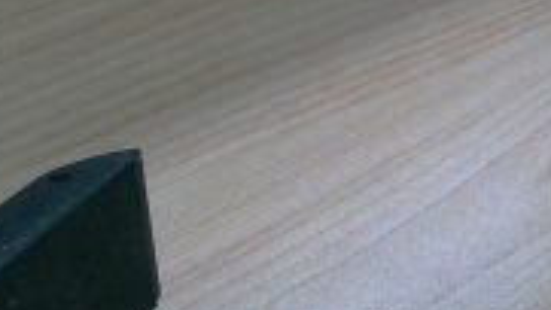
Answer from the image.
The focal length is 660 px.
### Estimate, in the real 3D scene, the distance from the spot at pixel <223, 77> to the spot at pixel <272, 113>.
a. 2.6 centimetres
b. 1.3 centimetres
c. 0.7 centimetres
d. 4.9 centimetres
a.

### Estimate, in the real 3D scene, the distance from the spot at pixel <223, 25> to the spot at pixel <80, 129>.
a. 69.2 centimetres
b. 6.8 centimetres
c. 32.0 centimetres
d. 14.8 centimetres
b.

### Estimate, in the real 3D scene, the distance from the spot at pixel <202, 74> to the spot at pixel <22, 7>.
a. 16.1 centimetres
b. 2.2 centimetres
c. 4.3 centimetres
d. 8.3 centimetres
d.

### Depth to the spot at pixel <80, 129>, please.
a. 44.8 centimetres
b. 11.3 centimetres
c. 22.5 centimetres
c.

